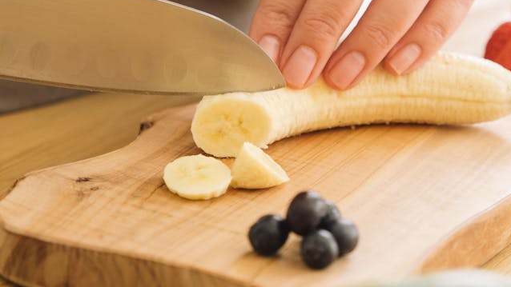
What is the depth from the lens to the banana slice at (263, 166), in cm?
76.6
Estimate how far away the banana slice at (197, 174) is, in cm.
76.4
